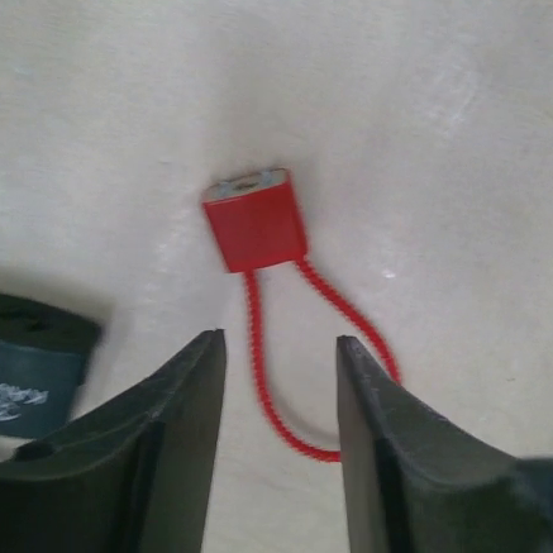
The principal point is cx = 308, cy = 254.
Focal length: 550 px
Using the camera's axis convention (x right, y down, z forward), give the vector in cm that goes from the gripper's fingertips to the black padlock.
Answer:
(-9.9, 0.9, 4.8)
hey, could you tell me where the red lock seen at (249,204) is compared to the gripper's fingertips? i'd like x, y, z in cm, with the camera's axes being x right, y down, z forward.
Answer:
(-1.3, -4.2, 4.4)
